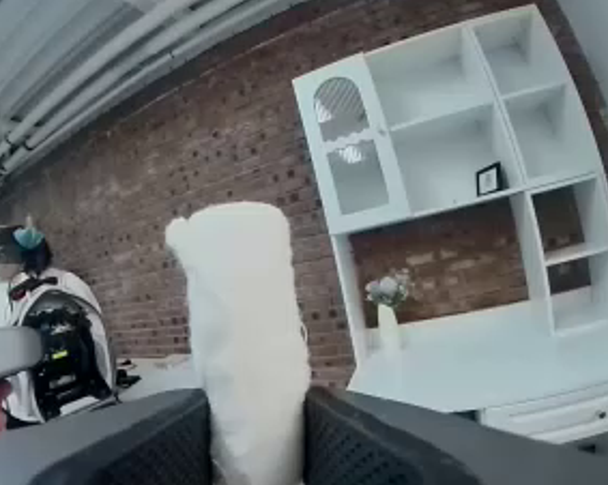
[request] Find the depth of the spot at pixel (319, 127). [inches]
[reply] 46.5 inches
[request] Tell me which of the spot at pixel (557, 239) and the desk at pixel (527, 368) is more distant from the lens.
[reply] The spot at pixel (557, 239)
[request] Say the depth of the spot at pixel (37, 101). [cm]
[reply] 198.0 centimeters
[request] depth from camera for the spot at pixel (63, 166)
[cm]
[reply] 212.4 centimeters
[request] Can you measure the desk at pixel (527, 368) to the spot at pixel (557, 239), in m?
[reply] 0.635 meters
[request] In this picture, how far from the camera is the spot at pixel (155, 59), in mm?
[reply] 1608 millimeters
